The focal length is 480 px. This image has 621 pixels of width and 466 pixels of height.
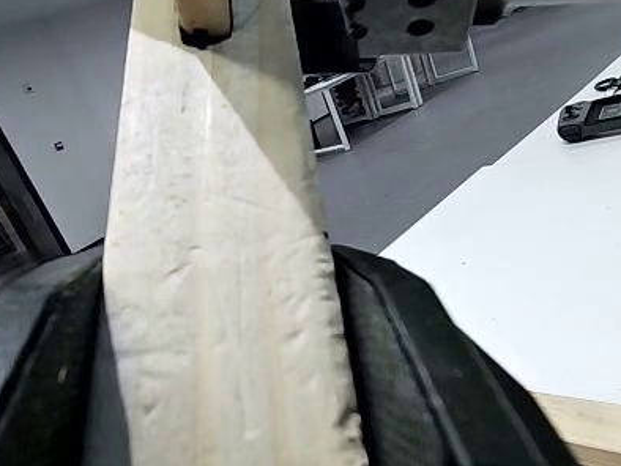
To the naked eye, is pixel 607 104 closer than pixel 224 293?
No

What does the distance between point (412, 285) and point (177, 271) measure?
1.40 inches

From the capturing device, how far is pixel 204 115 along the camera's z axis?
8.9 centimetres

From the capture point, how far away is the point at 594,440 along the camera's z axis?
29.8 centimetres

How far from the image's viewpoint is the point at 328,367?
0.068 metres

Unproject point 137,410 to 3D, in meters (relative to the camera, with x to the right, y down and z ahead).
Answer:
(-0.024, 0.025, 0.063)

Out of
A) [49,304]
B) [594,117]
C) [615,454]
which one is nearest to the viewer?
[49,304]

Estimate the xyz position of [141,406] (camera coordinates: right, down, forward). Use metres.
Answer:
(-0.024, 0.024, 0.064)

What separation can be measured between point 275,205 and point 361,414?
0.036 metres

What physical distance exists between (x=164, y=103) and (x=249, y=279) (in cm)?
4.1

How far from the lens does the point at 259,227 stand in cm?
7.8

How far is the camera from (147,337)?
0.068 meters

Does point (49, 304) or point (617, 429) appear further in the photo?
point (617, 429)

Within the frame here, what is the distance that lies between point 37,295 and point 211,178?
0.113 feet

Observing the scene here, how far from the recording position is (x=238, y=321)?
70mm

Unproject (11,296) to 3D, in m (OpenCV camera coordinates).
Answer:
(-0.040, 0.009, 0.060)

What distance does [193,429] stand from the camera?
0.206 feet

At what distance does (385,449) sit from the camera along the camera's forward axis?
6.3 centimetres

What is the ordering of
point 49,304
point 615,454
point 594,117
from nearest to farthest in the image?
point 49,304 < point 615,454 < point 594,117

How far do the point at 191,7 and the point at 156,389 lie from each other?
72mm

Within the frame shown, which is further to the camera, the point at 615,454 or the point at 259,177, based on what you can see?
the point at 615,454

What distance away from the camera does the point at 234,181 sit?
0.271 feet

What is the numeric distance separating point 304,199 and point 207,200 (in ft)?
0.055
